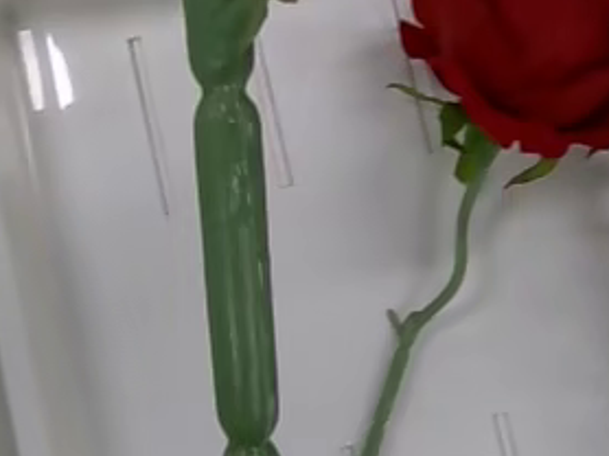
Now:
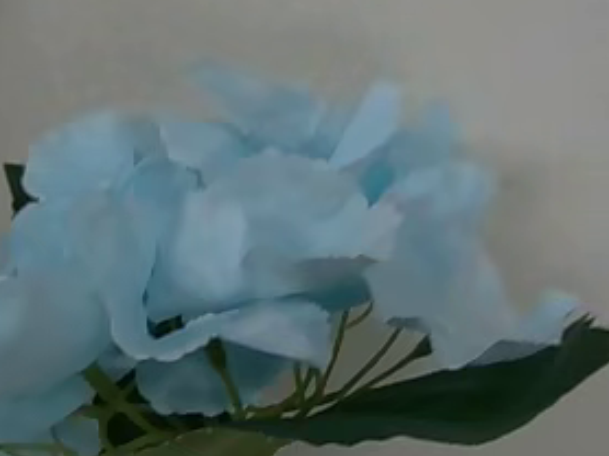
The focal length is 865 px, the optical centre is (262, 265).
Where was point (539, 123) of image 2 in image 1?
out of view
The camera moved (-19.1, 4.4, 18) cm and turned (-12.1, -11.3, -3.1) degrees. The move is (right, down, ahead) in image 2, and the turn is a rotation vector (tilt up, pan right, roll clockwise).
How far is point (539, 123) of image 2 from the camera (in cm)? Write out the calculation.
In image 1: out of view, so can't triangulate
Depth ≈ 22.5 cm
